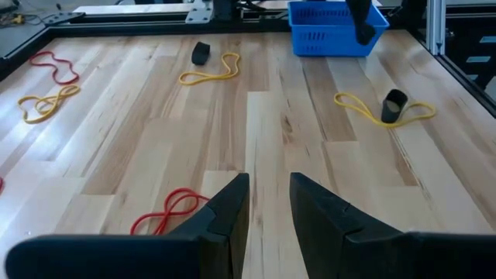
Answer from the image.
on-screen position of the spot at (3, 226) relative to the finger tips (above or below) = Below
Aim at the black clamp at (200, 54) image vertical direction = Up
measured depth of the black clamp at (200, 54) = 42 cm
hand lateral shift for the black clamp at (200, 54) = Left by 9 cm
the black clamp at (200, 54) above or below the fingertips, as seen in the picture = Above
